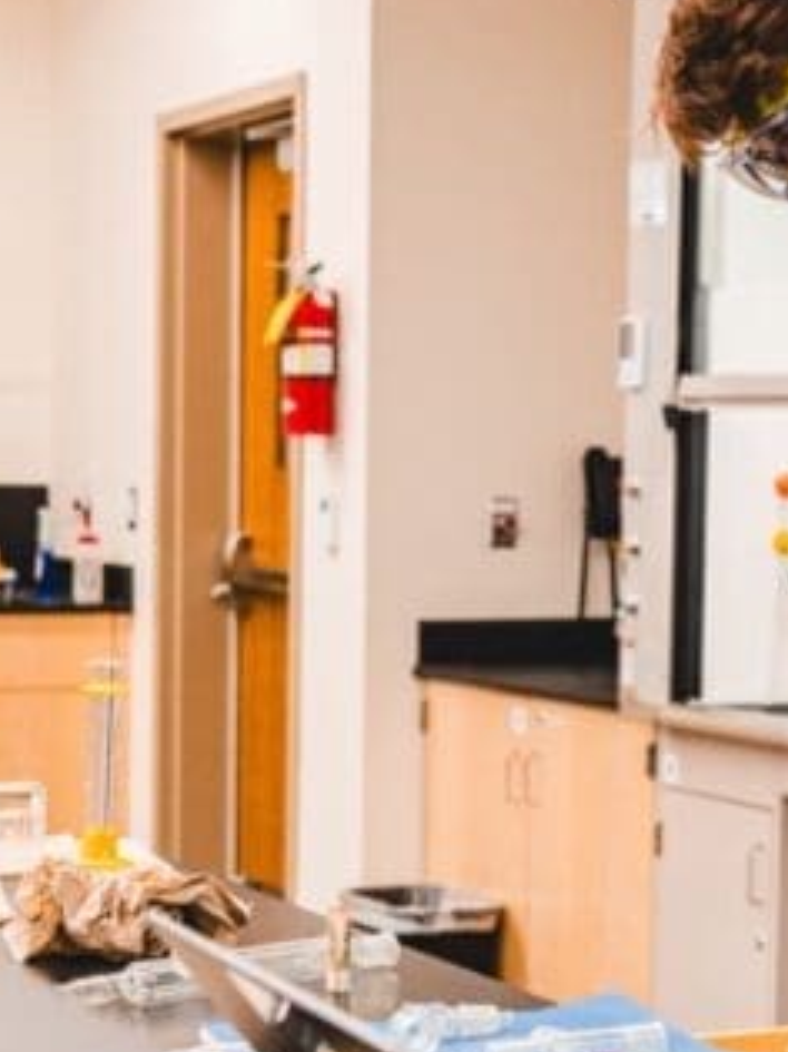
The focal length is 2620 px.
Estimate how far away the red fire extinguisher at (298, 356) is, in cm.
538.3
